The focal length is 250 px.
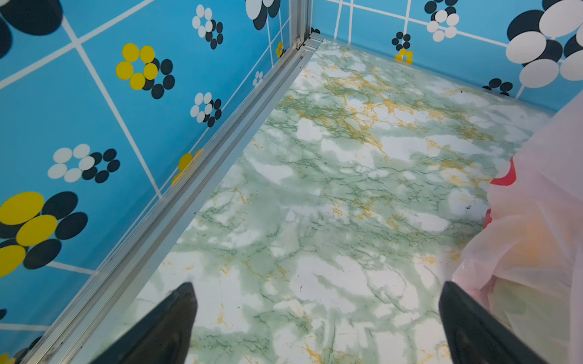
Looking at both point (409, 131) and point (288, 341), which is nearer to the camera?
point (288, 341)

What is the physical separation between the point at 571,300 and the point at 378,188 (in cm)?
20.5

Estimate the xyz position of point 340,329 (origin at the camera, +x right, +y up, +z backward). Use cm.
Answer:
(5.2, -13.9, -26.8)

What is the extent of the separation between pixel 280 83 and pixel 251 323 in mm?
354

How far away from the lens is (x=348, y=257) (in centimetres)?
29.9

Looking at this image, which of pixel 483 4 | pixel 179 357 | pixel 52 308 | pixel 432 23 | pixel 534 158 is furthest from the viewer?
pixel 432 23

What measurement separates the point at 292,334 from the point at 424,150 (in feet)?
0.962

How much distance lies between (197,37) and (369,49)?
367 mm

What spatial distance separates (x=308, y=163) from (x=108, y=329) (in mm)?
271

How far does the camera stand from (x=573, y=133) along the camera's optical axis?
155 millimetres

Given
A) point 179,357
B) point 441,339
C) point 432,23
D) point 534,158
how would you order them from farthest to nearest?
point 432,23, point 441,339, point 534,158, point 179,357

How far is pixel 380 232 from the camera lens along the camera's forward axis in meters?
0.311

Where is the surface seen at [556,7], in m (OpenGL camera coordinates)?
(0.415, 0.254, -0.324)

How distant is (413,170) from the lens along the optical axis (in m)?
0.351

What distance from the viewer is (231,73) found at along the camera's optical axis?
16.45 inches

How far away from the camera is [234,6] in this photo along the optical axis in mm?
355

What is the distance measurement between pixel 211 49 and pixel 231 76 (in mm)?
70

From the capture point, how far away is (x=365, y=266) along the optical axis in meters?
0.294

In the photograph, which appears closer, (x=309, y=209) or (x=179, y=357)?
(x=179, y=357)

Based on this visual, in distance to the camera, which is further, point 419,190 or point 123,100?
point 419,190

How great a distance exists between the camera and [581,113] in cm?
14.8

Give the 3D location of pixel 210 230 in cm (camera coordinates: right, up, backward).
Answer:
(-9.5, -5.2, -31.9)

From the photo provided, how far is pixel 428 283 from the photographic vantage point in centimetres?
28.3
